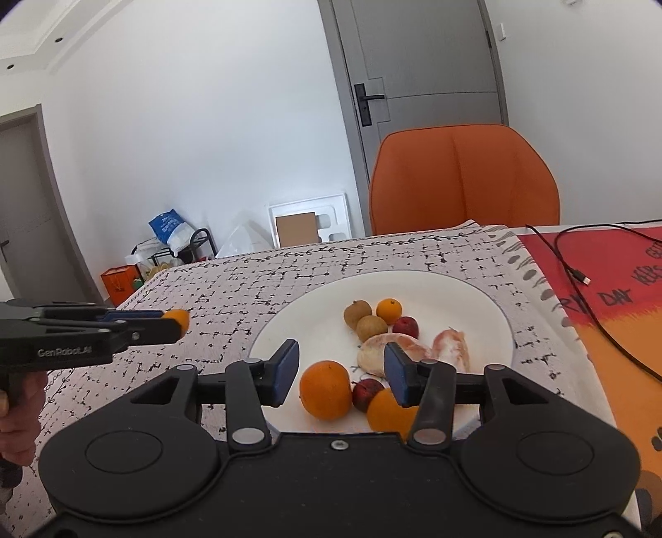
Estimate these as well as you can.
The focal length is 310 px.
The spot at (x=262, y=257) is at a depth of 52.7 centimetres.
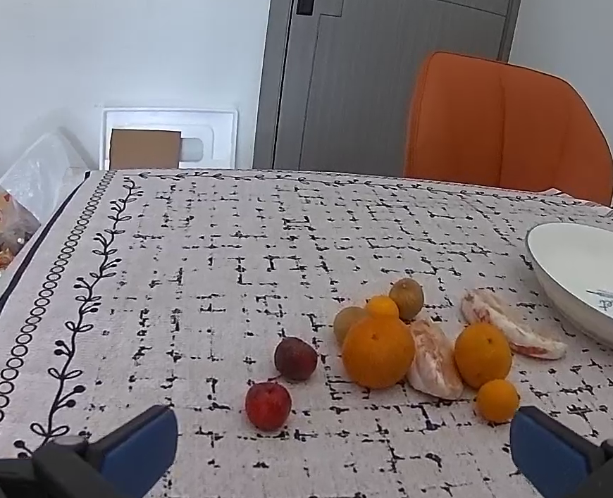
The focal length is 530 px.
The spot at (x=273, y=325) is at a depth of 33.1 centimetres.
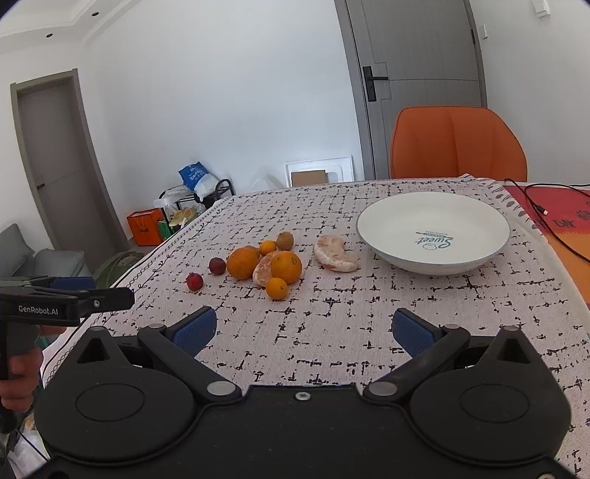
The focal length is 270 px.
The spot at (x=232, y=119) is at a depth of 182.0 centimetres.
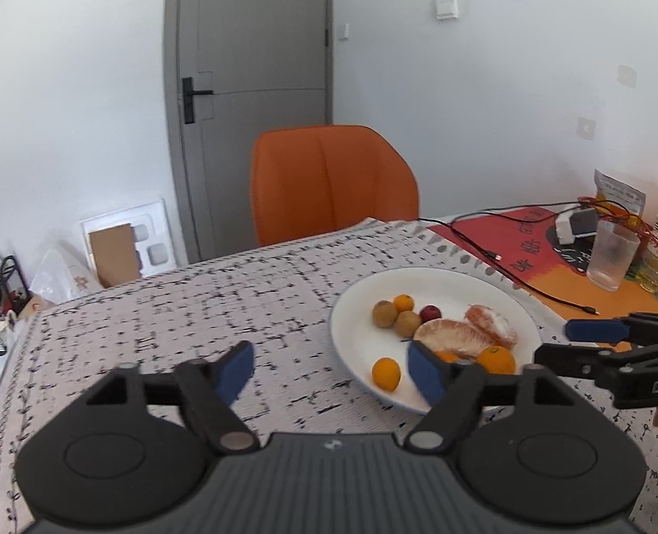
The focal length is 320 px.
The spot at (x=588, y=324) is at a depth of 18.1 centimetres.
